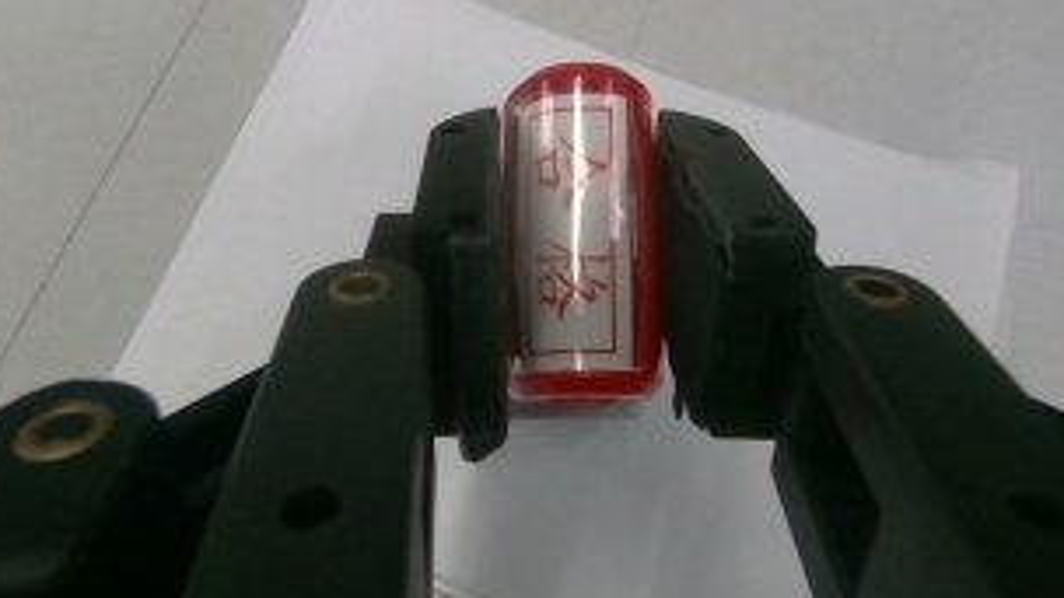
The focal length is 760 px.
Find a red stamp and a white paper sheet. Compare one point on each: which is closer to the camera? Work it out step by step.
Red stamp: pixel (582, 239), depth ≈ 10.2 cm
White paper sheet: pixel (866, 232), depth ≈ 15.6 cm
Comparison: 10.2 < 15.6
Closer to the camera: red stamp
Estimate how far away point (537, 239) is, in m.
0.103
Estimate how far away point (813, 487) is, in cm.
7.7
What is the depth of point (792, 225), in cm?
8.3
